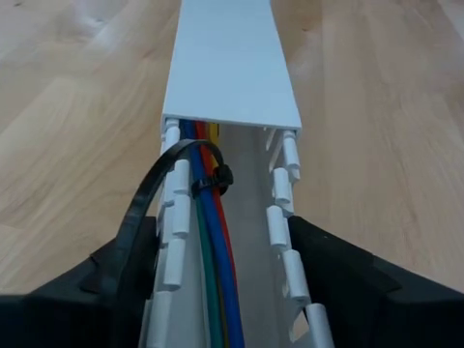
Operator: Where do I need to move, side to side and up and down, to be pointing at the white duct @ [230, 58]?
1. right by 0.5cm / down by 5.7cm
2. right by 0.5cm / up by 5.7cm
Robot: 2
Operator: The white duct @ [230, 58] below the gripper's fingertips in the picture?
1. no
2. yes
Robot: 1
